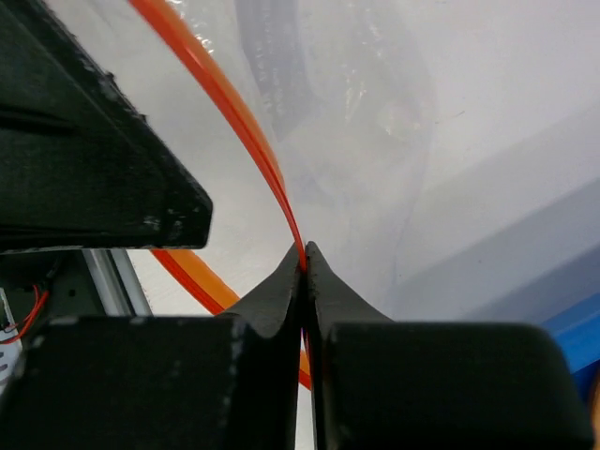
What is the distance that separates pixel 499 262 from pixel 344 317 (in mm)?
266

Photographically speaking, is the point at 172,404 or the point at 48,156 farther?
the point at 48,156

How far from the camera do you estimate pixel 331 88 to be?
34.9 centimetres

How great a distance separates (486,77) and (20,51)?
36.6 cm

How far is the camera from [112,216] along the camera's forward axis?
3.11 inches

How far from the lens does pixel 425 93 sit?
341 millimetres

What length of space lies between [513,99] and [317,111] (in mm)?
179

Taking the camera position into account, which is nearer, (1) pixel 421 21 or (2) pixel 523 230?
(2) pixel 523 230

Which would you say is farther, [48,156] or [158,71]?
[158,71]

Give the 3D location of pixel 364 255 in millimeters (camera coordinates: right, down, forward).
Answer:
(51, 39, 310)

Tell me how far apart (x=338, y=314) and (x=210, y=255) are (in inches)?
9.93

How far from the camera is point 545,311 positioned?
11.35 inches

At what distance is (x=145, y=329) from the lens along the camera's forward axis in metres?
0.03

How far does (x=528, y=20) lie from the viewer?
35.3 cm

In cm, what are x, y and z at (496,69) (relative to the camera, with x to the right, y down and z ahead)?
(18.0, -12.9, 34.2)

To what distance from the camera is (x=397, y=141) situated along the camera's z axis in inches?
13.07

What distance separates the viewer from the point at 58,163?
0.07 m

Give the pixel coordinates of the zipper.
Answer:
(234,112)
